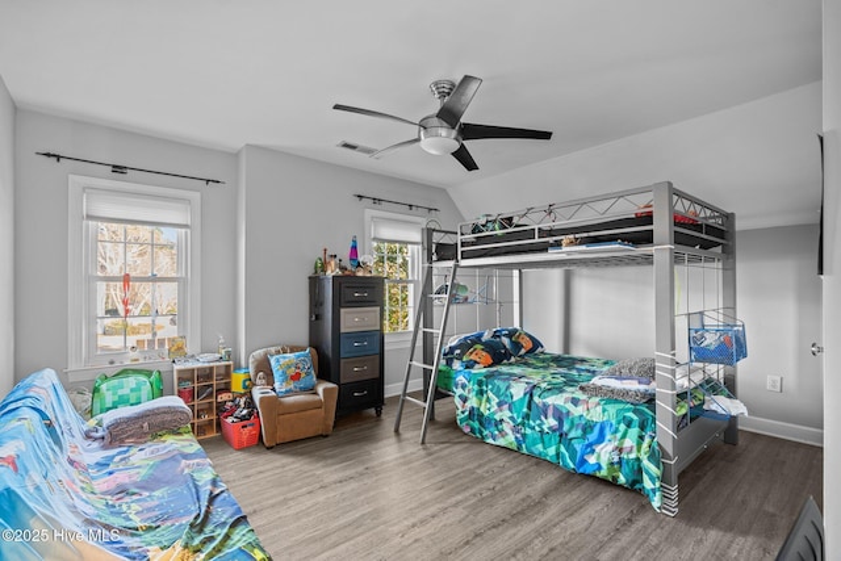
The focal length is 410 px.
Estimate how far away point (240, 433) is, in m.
3.381
